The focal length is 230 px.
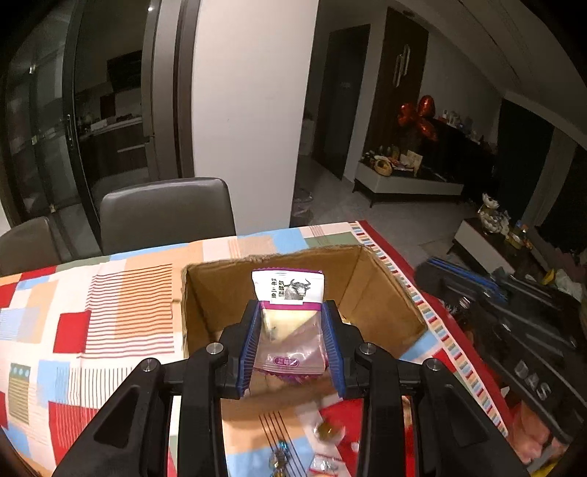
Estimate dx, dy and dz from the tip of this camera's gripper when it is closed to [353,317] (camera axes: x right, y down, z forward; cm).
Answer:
(9.9, 7.3, 20.6)

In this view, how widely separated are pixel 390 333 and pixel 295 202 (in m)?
1.505

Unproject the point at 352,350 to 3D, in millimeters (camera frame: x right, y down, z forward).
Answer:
(24, 39, 78)

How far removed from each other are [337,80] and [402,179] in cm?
157.8

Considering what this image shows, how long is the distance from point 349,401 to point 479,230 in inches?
77.32

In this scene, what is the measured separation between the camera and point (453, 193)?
2.616 metres

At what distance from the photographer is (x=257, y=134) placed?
3.511 ft

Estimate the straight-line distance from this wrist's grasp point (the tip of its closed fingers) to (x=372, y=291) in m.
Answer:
0.193

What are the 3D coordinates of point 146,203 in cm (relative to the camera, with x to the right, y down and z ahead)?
(-35.6, -11.5, 46.7)

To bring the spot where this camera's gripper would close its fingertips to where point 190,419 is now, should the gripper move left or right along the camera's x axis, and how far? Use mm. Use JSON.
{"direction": "left", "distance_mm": 28}

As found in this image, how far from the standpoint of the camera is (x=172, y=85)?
2.590 ft

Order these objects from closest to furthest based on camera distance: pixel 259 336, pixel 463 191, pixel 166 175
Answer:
pixel 259 336, pixel 166 175, pixel 463 191

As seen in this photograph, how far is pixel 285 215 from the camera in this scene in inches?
58.91

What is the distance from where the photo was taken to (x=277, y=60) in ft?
2.701

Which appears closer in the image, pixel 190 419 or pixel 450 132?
pixel 190 419

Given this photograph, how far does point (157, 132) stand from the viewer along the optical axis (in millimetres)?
1017

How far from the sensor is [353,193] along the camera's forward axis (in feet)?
8.119

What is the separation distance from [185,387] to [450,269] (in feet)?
0.451

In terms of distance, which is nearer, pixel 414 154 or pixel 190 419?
pixel 190 419

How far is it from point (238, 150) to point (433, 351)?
1.183 meters

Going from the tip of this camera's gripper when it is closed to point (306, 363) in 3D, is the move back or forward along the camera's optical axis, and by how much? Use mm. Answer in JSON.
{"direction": "back", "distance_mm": 25}

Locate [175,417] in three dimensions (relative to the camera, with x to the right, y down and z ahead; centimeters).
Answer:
(-15.5, 22.5, 21.0)

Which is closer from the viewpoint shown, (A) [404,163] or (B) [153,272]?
(B) [153,272]

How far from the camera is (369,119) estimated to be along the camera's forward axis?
1.983 metres

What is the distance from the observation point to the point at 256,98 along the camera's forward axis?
3.068 feet

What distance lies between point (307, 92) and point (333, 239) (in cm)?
314.7

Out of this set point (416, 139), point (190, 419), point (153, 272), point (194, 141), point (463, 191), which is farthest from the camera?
point (463, 191)
